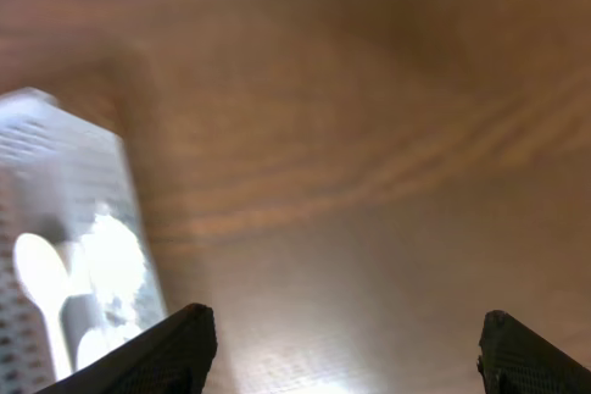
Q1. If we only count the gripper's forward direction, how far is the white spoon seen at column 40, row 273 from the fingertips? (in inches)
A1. About 8.2 inches.

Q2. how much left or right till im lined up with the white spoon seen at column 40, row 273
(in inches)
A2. It comes to 10.5 inches left.

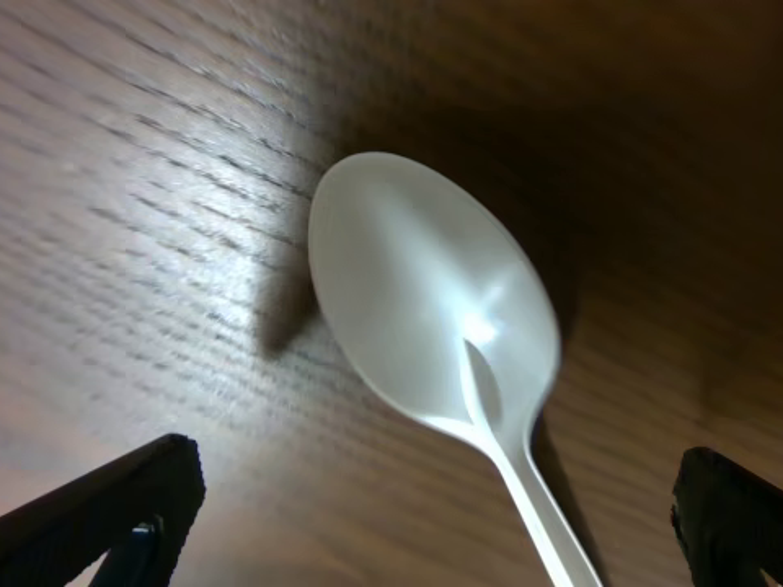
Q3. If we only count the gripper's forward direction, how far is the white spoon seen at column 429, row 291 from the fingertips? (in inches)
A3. About 0.7 inches.

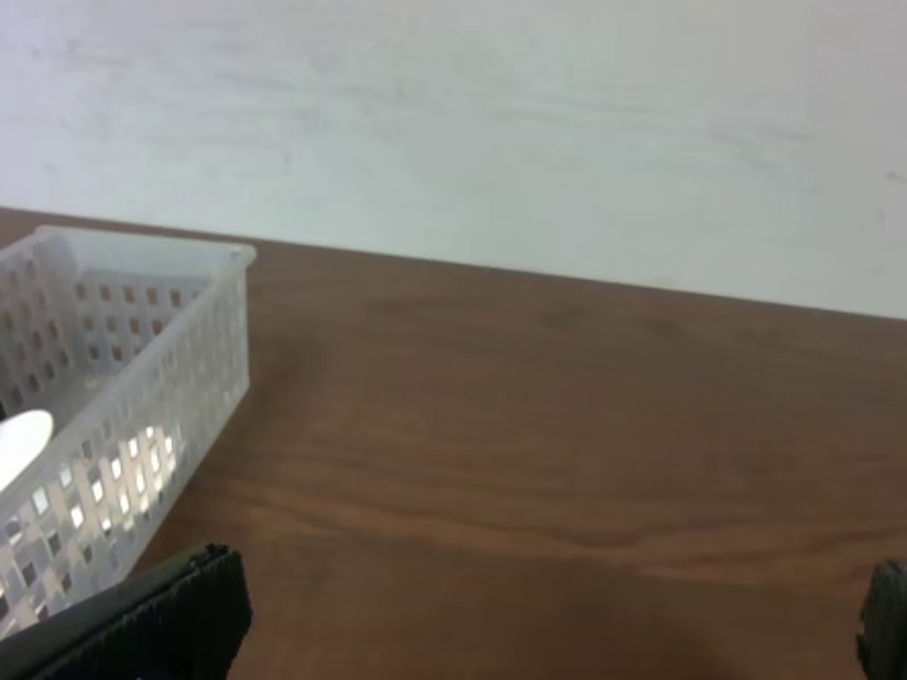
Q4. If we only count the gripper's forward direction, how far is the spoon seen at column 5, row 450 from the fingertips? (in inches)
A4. About 7.9 inches.

